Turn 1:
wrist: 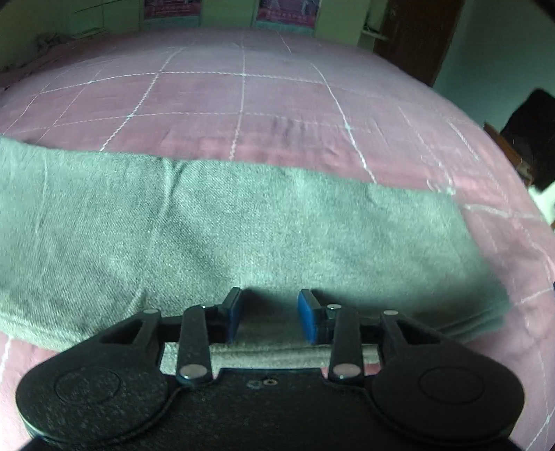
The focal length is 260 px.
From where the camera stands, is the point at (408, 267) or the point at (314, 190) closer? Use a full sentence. Of the point at (408, 267) and the point at (314, 190), nearest the camera position is the point at (408, 267).
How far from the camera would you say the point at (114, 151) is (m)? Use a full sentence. The camera's distance to the point at (114, 151) comes out to 0.222 m.
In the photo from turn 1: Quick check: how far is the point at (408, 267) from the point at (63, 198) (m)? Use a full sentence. The estimated distance from the point at (63, 198) to the point at (408, 267) is 0.281 m.
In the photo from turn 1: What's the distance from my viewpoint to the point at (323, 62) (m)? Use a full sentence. From where the picture was taken, the point at (323, 62) is about 0.564 m away.
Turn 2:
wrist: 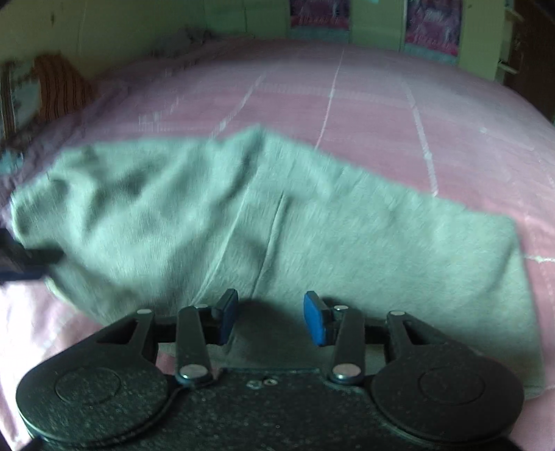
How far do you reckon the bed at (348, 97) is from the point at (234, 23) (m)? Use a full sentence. From the bed at (348, 97) to the point at (234, 23) it is 1.515 m.
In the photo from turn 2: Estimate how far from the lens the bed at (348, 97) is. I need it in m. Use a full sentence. Measured from the camera, the bed at (348, 97) is 0.421 m away.
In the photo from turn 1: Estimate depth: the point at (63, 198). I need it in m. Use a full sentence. Relative to the camera, the point at (63, 198) sits at a depth of 0.166 m.
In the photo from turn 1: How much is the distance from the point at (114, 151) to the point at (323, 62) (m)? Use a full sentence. A straight line from the point at (114, 151) to the point at (323, 62) would be 0.559 m long.
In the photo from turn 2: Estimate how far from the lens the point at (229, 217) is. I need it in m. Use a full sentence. The point at (229, 217) sits 0.219 m from the camera.
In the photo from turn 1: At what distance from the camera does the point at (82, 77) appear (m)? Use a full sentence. The point at (82, 77) has a depth from the camera of 0.372 m.
